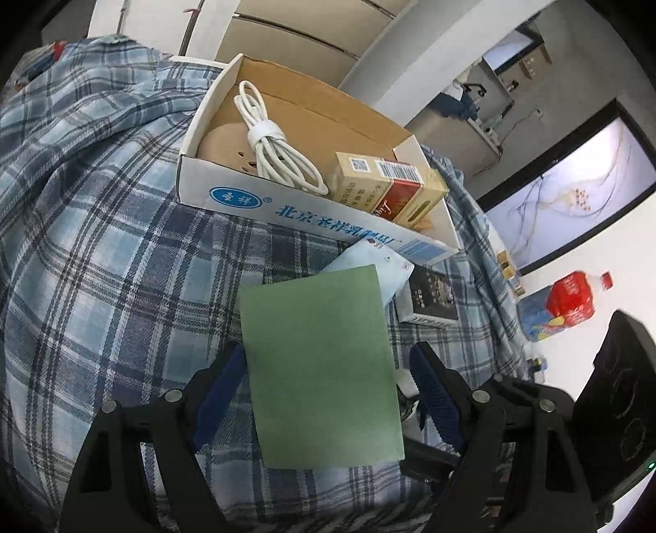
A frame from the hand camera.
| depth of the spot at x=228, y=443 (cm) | 9.6 |
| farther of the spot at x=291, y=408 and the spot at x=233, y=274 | spot at x=233, y=274 |
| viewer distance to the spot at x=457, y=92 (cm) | 93.7 |
